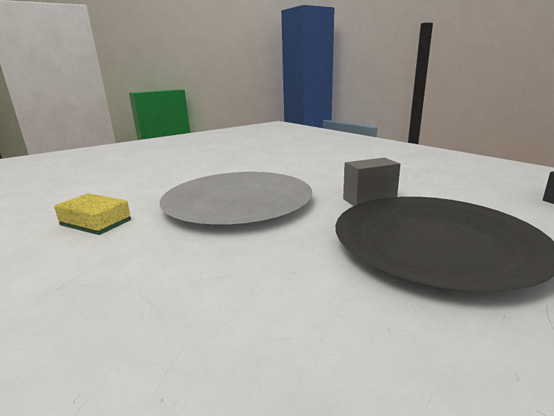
In this picture, how far from the camera is the plate at x=235, y=197? Answer: 58.6 cm.
nearer the camera? the sponge at x=93, y=213 or the spot at pixel x=333, y=123 Answer: The sponge at x=93, y=213.
The spot at pixel x=365, y=261 — depth? Answer: 35.8 cm.
Which is closer: the spot at pixel x=543, y=245, the block at x=370, y=179? Answer: The spot at pixel x=543, y=245.
